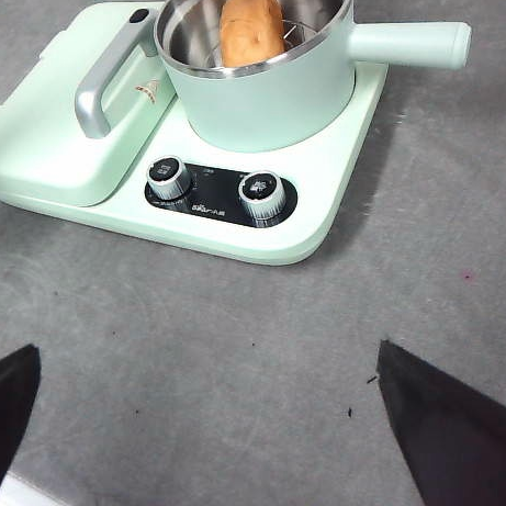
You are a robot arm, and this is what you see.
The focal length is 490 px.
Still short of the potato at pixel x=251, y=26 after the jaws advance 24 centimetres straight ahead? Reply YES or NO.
YES.

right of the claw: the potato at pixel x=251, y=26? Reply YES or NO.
YES.

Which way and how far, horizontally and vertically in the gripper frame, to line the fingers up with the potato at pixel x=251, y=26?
3.3 centimetres right, 8.8 centimetres up.

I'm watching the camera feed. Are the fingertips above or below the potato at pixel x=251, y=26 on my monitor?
Below.

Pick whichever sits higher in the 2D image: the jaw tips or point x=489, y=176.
Point x=489, y=176.

